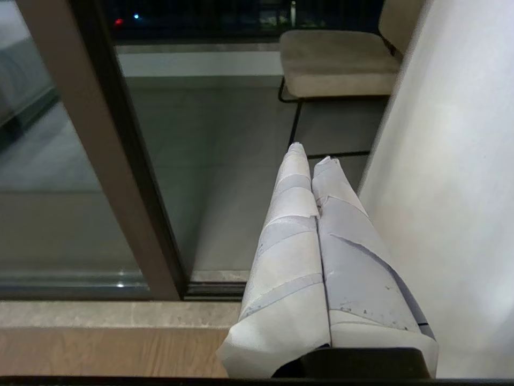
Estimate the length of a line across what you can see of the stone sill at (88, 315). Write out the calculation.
Physical span ~ 8.2 cm
Edges: (88, 301), (88, 328)
Span in pixels = 328 - 301 = 27 px
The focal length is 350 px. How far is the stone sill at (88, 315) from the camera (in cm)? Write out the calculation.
Depth = focal length * physical span / span in pixels = 350 * 8.2 / 27 = 106.3 cm
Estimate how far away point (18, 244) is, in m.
1.271
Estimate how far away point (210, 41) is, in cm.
210.8
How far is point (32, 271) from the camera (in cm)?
116.3
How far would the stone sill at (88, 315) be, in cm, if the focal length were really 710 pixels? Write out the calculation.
Depth = focal length * physical span / span in pixels = 710 * 8.2 / 27 = 215.6 cm
